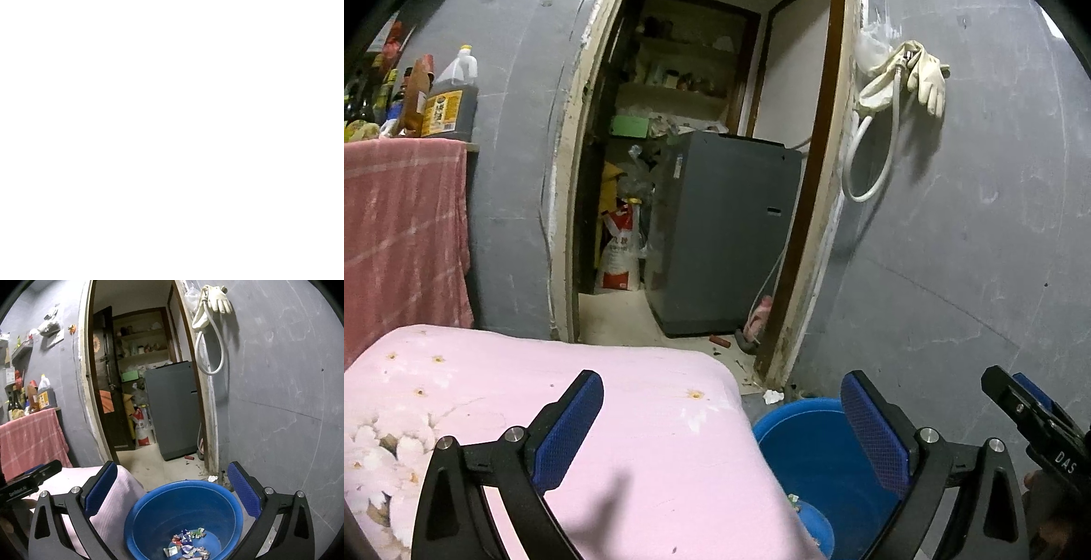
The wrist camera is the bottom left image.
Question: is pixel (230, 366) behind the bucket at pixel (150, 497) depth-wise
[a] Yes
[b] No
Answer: [a] Yes

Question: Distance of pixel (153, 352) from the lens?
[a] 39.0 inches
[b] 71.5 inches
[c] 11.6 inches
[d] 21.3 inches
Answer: [b] 71.5 inches

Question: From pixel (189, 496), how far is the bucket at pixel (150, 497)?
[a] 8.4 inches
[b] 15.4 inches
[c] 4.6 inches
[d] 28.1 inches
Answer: [c] 4.6 inches

